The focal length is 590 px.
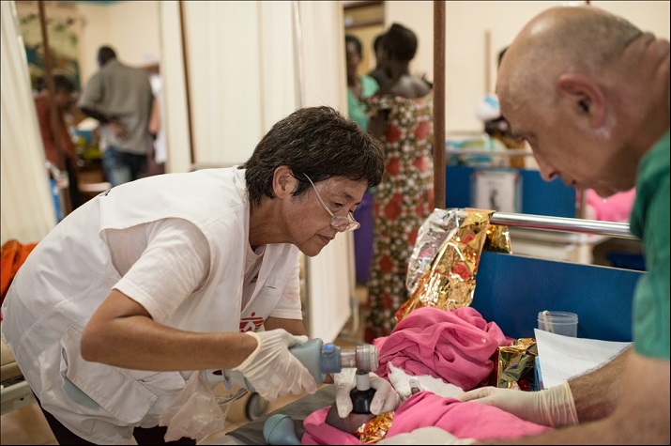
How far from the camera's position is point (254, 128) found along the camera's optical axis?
3514 millimetres

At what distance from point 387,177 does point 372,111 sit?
0.38 meters

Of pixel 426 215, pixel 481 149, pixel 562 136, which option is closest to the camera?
pixel 562 136

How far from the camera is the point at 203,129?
3.69 m

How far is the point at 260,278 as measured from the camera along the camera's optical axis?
1506mm

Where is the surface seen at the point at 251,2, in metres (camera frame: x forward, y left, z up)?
(3.30, 0.46, 1.23)

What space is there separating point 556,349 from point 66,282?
117 cm

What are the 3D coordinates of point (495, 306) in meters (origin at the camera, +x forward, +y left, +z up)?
(1.78, -0.48, -0.25)

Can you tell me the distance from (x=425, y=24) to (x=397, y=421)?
5.22 metres

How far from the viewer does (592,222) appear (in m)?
1.66

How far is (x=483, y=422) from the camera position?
1059 millimetres

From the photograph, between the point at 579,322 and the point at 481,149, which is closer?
the point at 579,322

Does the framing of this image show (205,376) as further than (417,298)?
No

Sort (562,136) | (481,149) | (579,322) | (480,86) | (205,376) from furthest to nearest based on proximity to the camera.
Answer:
(480,86) → (481,149) → (579,322) → (205,376) → (562,136)

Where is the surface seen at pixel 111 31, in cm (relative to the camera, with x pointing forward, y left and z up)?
(785, 297, 253)

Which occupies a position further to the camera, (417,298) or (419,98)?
(419,98)

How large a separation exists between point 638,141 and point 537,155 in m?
0.16

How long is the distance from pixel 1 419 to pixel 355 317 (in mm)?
1907

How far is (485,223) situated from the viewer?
1.79 metres

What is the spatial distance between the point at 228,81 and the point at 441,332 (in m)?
2.52

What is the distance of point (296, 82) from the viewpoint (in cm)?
284

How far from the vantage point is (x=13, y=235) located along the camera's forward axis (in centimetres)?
322

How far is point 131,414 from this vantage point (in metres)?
1.39
